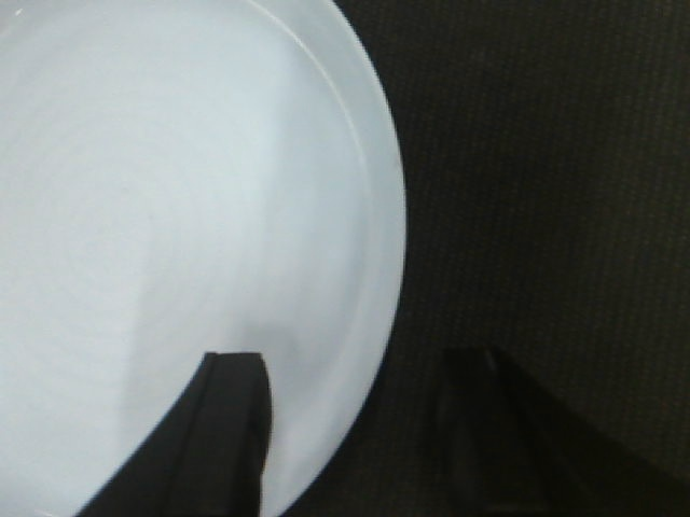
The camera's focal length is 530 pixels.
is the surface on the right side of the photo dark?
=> yes, the surface there is dark.
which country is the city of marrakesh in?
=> morocco
Distance of the plate near column 163, row 215 from the lens? A rough figure will do. Don't use digits.
=> one hundred fifty-two millimetres
Any idea how far the plate near column 163, row 215 is from the point at column 431, row 369? A rough figure will do. Don't use digits.
=> eighty-five millimetres
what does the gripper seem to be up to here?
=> reaching for the rim of a plate
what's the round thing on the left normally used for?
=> it's normally used for serving or holding food.
